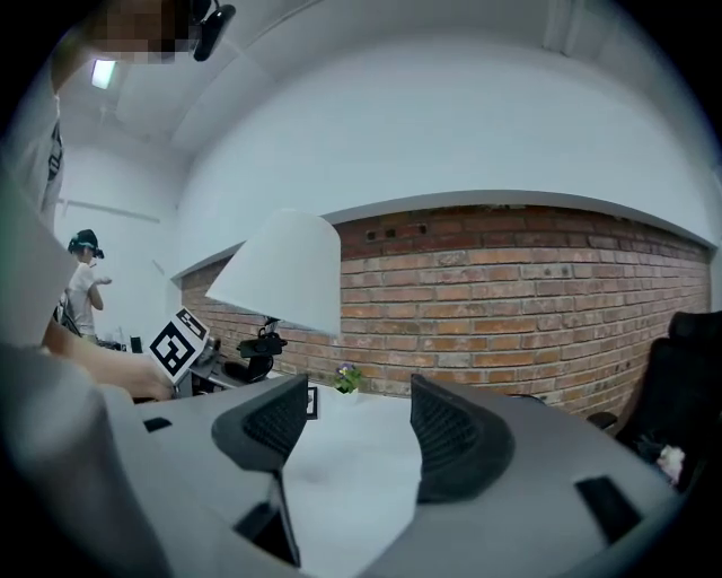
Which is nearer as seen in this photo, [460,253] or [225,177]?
[460,253]

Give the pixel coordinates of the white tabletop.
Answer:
(350, 475)

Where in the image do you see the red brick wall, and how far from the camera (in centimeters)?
[509,316], 45.3 centimeters

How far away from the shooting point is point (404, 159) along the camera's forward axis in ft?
1.47

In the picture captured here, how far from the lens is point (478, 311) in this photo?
19.41 inches

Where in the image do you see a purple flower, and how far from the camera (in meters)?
(348, 379), 0.523 meters

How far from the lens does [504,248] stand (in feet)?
1.52

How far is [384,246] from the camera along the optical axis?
61.7 centimetres

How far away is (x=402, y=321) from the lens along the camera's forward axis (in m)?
0.58

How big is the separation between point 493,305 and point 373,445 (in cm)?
55.1

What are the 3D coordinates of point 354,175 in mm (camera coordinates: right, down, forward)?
(-22, -376, 504)

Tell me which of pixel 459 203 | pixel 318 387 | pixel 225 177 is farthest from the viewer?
pixel 225 177

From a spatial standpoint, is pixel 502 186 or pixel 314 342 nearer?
pixel 502 186

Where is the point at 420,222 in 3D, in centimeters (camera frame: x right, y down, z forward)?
(21.1, -23.7, 57.1)

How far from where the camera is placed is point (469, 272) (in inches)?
19.99

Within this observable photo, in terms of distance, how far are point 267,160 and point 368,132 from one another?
511 millimetres

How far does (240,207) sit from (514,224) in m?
1.20

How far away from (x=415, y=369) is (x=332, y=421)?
33.0 centimetres

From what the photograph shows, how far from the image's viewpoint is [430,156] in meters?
0.42

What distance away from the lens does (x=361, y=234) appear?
2.133 feet
